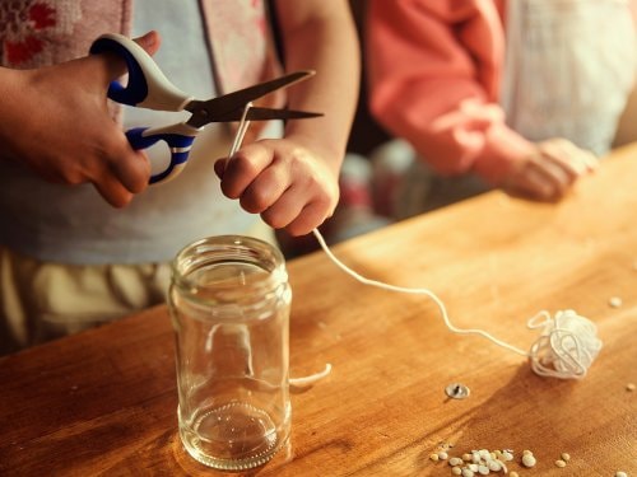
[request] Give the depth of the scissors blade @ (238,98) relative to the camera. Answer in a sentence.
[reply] Its depth is about 75.7 cm.
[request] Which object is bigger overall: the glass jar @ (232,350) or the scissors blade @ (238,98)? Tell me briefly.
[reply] The glass jar, by longest dimension.
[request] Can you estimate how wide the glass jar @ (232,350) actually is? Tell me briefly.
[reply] Maybe 7.3 cm.
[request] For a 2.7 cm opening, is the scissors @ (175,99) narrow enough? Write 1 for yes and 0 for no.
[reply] 0
